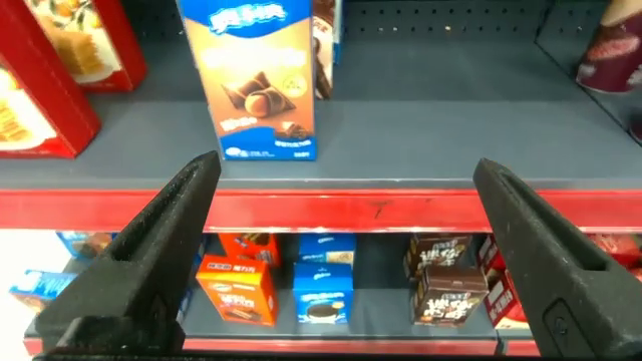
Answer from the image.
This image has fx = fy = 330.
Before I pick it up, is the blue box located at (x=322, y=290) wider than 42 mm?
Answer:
yes
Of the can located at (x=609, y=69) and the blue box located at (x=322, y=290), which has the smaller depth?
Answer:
The can is nearer.
